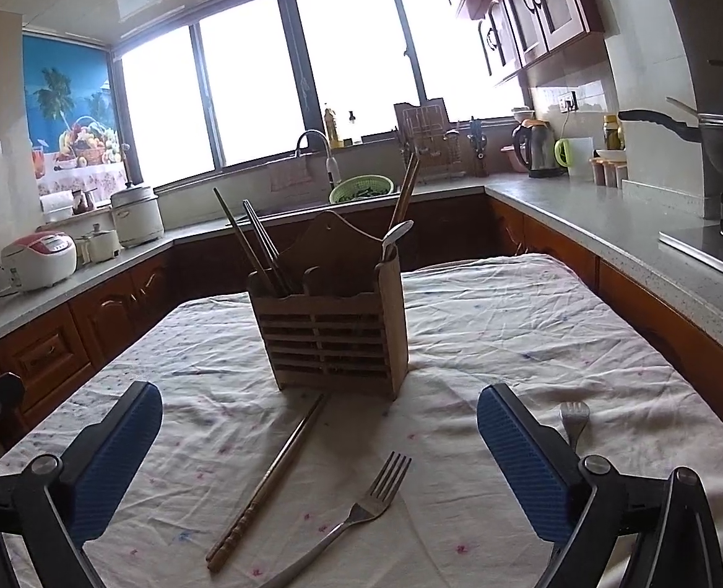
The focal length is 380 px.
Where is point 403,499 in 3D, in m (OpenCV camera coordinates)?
(0.035, 0.152, 0.253)

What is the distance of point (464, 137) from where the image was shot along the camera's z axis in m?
1.73

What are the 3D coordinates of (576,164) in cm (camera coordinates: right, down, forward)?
(80.9, -45.7, 119.1)

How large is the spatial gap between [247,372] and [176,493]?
0.21 meters

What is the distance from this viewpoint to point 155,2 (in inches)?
63.11

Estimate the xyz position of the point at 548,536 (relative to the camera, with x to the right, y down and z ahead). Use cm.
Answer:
(4.4, 5.4, 6.6)

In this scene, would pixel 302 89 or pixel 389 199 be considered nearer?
pixel 389 199

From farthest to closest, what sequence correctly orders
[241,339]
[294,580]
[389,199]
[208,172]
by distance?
1. [208,172]
2. [389,199]
3. [241,339]
4. [294,580]

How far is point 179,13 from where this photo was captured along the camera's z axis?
1.83 meters

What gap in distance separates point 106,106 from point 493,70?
8.059 feet

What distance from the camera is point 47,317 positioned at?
2.950ft

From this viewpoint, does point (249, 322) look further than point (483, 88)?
No

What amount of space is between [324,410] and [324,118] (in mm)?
1862

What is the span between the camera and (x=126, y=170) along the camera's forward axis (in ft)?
7.19

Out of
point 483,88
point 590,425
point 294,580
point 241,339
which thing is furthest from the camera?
point 483,88

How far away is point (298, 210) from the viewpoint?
68.34 inches

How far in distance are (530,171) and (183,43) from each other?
2.28m

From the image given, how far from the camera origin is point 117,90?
2.01 meters

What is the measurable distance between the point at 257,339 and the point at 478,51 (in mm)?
2075

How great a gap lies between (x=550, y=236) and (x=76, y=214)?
214.8cm

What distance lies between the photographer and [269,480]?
0.932ft

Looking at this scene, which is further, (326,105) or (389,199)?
(326,105)

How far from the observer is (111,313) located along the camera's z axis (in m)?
1.21
